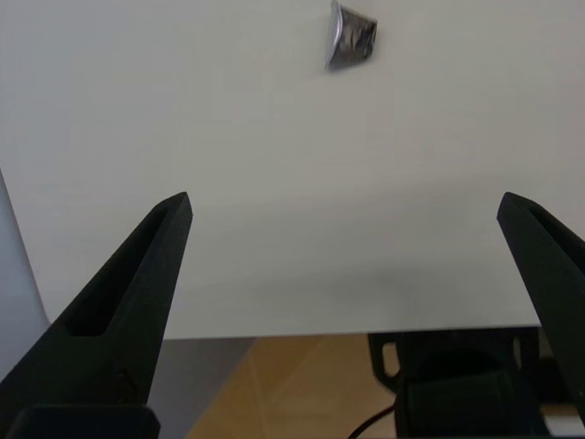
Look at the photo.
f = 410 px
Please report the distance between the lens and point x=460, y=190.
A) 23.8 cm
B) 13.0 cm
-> A)
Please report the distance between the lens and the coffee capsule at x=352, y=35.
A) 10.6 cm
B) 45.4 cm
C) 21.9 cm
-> C)
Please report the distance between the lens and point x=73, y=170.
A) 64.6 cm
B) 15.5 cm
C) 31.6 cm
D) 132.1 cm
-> C)
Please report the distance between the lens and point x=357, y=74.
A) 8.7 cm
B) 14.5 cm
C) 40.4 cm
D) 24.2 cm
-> D)
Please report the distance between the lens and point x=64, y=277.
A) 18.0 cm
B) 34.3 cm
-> B)
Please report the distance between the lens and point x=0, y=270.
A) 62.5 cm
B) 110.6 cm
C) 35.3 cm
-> C)
